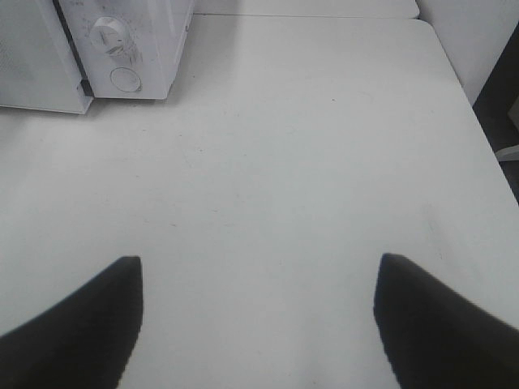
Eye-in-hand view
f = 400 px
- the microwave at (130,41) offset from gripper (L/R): Left 0.136 m
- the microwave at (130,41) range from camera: 0.458 m
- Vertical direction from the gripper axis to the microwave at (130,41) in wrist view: Up
